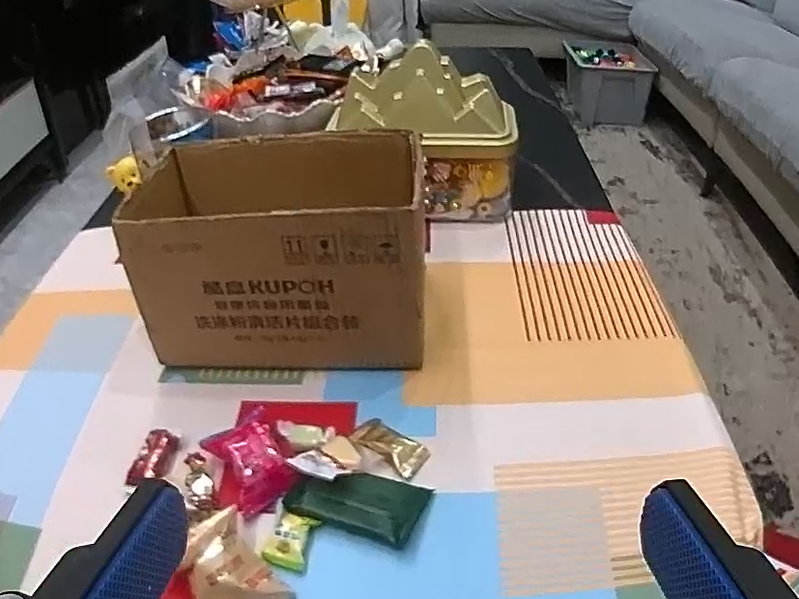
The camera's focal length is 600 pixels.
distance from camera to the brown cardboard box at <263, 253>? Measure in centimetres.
41.0 centimetres
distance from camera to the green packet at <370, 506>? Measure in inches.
14.9 inches
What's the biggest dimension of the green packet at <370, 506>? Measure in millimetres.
84 millimetres
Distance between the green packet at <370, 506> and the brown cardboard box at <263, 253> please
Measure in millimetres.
189 millimetres
